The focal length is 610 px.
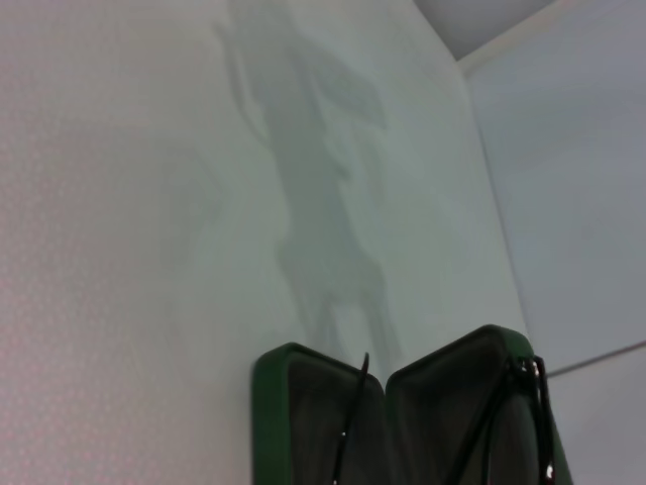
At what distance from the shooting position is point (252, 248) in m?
0.233

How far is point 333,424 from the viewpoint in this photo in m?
0.218

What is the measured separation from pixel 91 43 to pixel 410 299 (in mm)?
202

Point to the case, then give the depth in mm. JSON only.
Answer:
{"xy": [270, 414], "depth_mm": 199}

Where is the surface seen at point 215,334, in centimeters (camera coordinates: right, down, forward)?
(-3.7, 3.0, 20.0)

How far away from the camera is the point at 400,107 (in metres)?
0.433

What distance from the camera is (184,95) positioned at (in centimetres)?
23.3

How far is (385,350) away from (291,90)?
13.6 cm

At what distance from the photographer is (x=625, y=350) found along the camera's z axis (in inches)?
16.55

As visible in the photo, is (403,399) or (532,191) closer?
(403,399)

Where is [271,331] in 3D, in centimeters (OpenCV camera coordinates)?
(-2.2, 3.2, 22.4)

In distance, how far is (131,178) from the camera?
195 mm

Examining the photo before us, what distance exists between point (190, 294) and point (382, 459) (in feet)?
0.316

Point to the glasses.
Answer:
[358,389]

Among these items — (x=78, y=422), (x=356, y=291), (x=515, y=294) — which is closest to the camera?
(x=78, y=422)

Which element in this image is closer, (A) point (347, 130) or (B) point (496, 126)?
(A) point (347, 130)

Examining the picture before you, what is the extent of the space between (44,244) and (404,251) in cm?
22.0

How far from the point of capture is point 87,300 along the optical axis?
16.6 centimetres

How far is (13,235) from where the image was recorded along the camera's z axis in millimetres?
155
